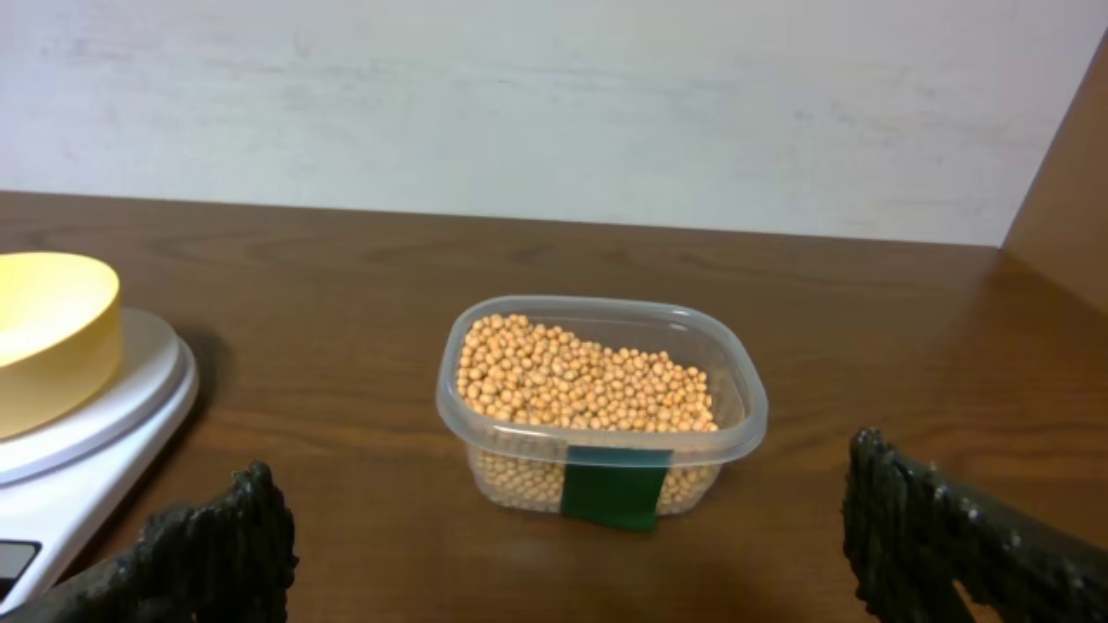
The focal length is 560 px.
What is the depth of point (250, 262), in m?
0.49
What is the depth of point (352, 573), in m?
0.26
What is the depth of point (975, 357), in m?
0.45
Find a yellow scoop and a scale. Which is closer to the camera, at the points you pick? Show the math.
Yellow scoop: at (59, 286), depth ~ 30.9 cm
Scale: at (75, 464), depth ~ 26.7 cm
Depths: 26.7 < 30.9
Closer to the camera: scale
